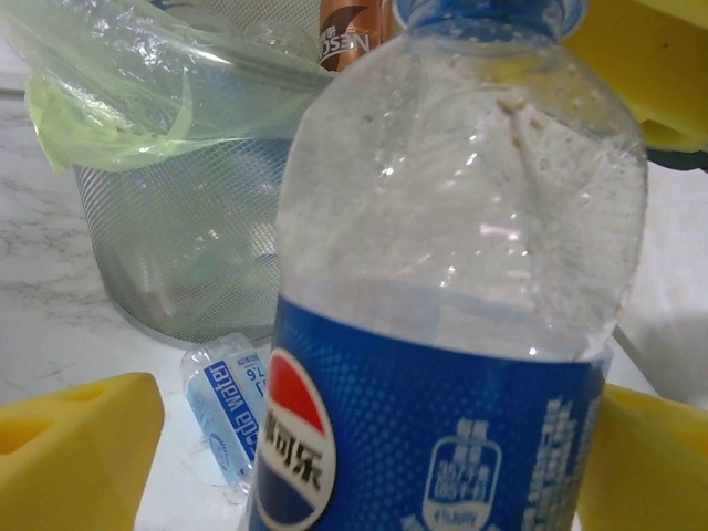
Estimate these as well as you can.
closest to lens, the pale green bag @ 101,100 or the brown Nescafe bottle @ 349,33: The pale green bag.
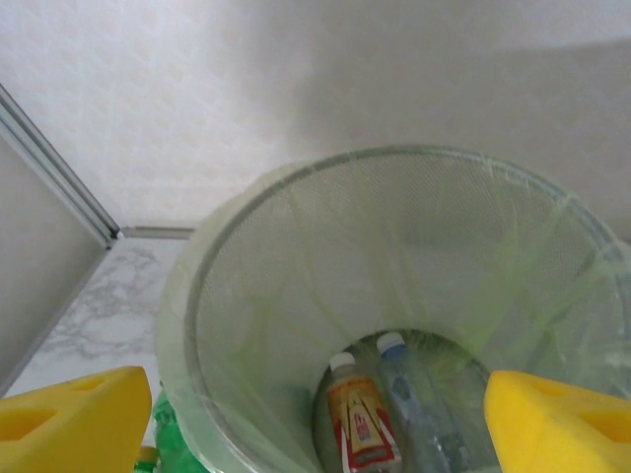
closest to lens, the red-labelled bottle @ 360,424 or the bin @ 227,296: The bin.
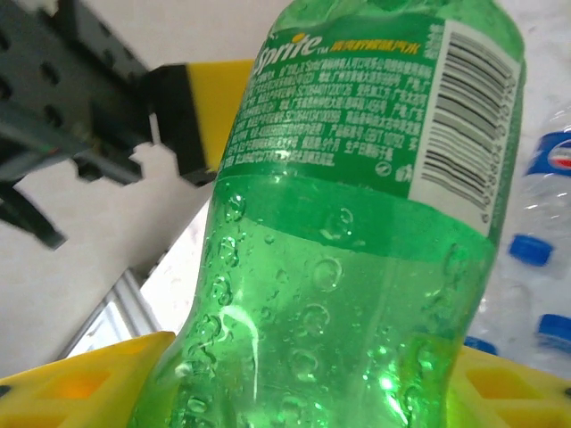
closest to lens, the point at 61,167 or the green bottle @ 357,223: The green bottle @ 357,223.
